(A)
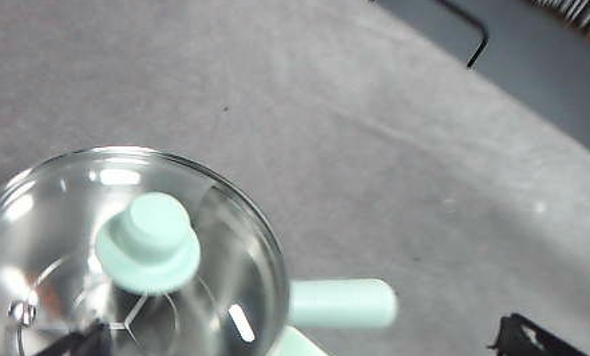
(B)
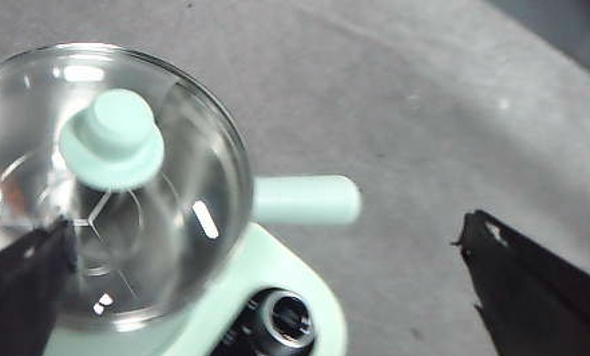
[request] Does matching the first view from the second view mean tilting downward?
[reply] No
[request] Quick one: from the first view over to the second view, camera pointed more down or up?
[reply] Down
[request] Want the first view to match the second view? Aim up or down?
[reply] Down
